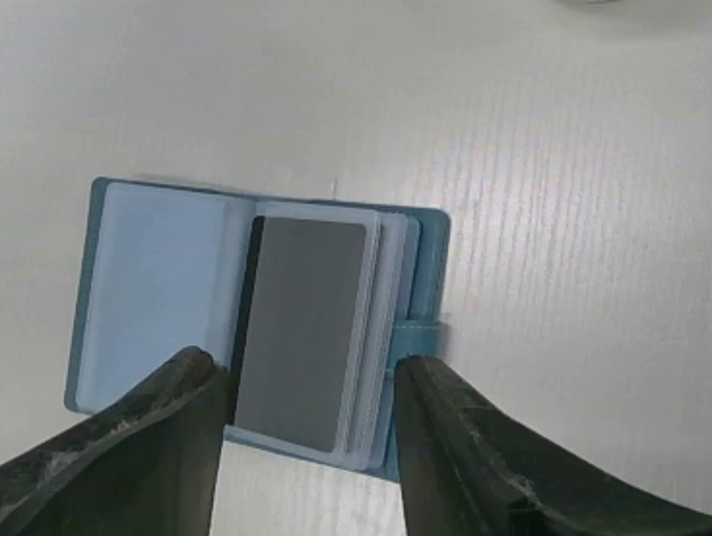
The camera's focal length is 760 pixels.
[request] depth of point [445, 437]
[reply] 0.098 metres.
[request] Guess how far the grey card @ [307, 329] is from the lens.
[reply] 0.292 metres.
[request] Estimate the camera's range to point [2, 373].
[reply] 0.366 metres.
